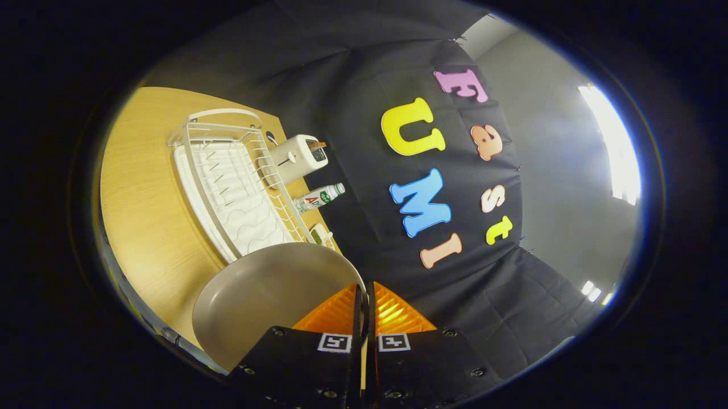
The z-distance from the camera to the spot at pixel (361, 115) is 80.2 cm.
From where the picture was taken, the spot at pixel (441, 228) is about 101.5 cm away.
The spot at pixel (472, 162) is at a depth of 92.7 cm.
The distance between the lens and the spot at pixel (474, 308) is 87.3 cm.
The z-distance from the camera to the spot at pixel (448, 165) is 92.1 cm.
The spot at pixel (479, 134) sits 88.2 cm from the camera.
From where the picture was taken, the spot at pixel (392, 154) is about 88.1 cm away.
